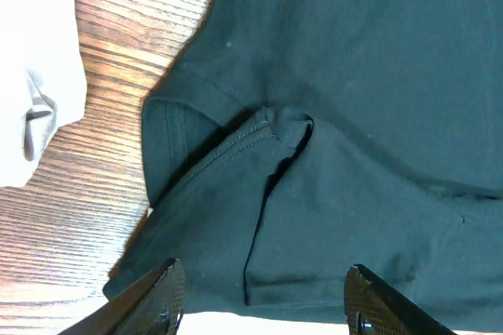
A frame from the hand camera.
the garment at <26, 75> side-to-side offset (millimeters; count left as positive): 107
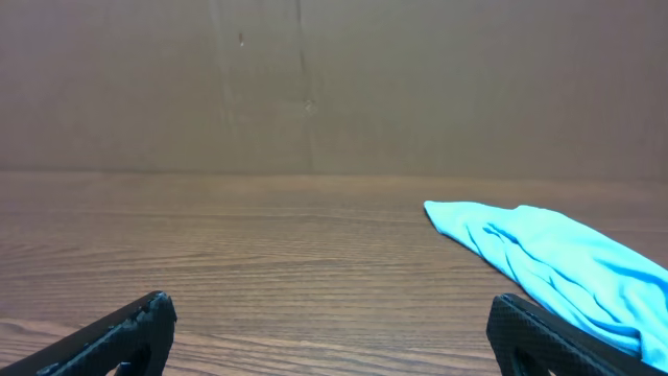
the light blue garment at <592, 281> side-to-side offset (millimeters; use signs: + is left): -258
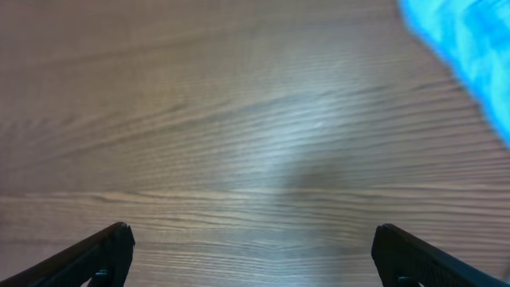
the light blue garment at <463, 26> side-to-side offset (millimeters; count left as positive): -232
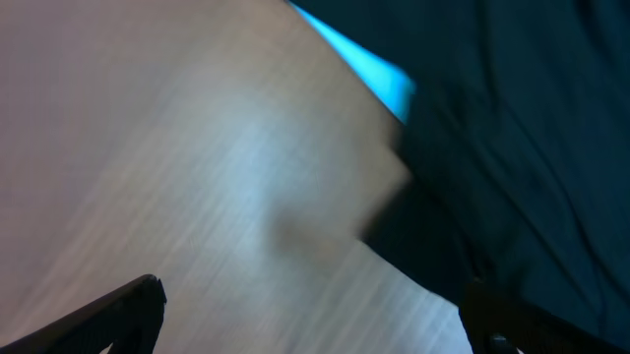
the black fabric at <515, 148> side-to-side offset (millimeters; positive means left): -132
